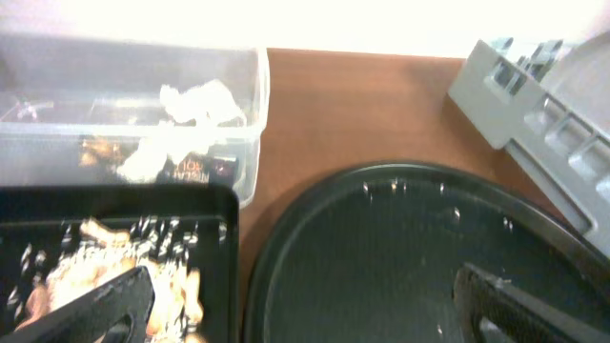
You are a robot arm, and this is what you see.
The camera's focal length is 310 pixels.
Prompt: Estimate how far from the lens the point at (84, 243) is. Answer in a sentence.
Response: The point at (84, 243) sits 271 millimeters from the camera.

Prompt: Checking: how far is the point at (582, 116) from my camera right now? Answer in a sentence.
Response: Measured from the camera, the point at (582, 116) is 338 millimeters away.

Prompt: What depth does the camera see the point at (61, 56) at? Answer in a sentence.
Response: Relative to the camera, the point at (61, 56) sits at a depth of 364 millimeters.

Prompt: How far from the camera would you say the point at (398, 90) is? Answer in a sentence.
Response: From the viewpoint of this photo, the point at (398, 90) is 536 millimeters away.

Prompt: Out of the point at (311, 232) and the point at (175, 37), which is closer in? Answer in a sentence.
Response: Comparing the point at (311, 232) with the point at (175, 37), the nearer to the camera is the point at (311, 232).

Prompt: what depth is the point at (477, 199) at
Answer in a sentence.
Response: From the lens, the point at (477, 199) is about 370 millimeters away.

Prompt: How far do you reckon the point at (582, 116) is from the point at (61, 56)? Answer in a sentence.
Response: Going straight from the point at (582, 116) to the point at (61, 56) covers 602 millimeters.

